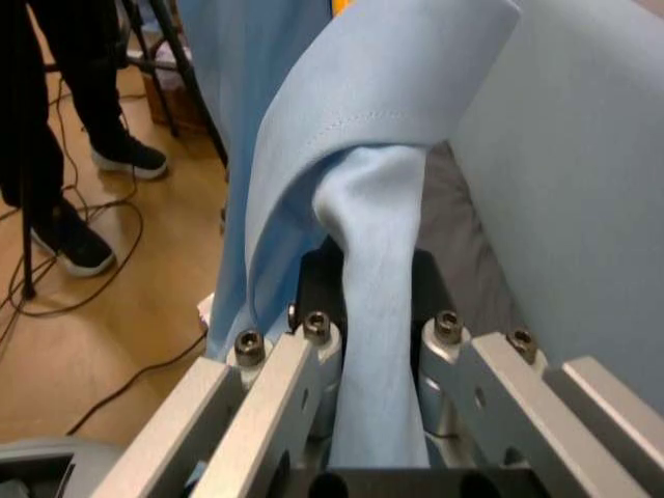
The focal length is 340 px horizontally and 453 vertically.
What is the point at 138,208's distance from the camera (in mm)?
1283

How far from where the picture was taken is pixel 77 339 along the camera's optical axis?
3.236ft

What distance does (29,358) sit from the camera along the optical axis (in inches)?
37.17

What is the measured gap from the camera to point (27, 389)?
899 mm

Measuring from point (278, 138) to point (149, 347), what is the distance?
1.03 meters

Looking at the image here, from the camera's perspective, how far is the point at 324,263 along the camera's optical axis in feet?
0.39

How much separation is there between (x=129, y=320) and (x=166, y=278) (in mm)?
148

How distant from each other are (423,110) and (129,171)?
153.4 cm

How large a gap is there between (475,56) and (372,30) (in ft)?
0.11

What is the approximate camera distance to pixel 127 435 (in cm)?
85.4

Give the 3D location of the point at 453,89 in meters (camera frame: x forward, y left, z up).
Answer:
(0.112, -0.042, 0.041)

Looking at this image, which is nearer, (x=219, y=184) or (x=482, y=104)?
(x=482, y=104)

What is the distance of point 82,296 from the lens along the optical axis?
1064 millimetres

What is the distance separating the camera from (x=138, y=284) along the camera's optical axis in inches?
43.42

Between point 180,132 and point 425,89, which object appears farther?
point 180,132

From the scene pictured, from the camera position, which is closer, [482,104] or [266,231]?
[266,231]

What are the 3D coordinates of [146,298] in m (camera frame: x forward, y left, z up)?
(1.079, 0.585, -0.111)
